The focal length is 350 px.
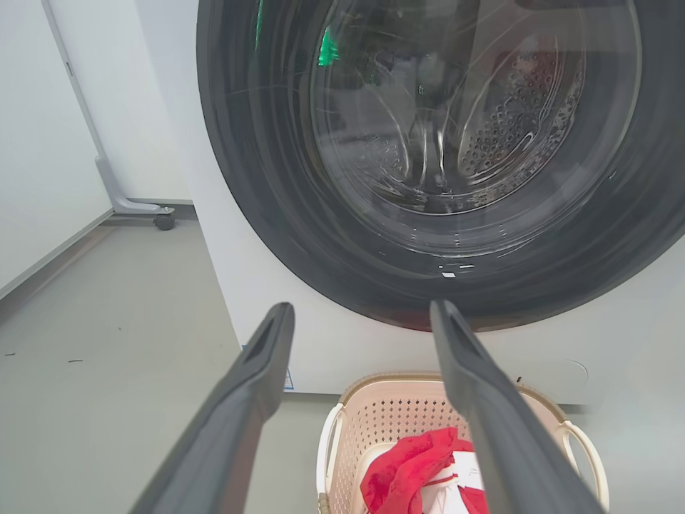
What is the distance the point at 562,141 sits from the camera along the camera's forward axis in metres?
0.347

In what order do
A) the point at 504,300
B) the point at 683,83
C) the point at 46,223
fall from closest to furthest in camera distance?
the point at 683,83 → the point at 504,300 → the point at 46,223

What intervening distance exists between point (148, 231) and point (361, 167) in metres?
0.936

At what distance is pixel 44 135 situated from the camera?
779mm

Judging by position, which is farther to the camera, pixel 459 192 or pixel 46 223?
pixel 46 223

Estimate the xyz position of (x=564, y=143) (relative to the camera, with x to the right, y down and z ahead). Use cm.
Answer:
(22.9, -11.7, 34.7)

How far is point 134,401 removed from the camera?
2.047 feet

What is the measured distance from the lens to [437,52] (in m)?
0.322

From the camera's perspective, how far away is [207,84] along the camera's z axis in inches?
11.70

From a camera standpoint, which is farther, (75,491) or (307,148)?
(75,491)

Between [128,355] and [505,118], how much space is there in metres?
0.768

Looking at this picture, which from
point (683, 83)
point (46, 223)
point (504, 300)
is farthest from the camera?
point (46, 223)

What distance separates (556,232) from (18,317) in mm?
1080

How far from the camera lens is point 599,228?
1.096 ft

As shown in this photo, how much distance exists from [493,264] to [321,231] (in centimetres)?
19.2

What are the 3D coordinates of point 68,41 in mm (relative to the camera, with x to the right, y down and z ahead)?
(-632, -496, 790)

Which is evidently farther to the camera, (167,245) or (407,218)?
(167,245)

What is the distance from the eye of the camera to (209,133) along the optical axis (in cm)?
32.4

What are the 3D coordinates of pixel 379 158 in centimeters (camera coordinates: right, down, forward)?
(4.2, -11.0, 38.7)

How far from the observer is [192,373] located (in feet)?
2.189

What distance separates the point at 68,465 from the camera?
540mm

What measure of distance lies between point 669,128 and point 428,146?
21.2 cm

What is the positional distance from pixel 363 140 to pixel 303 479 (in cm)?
47.0
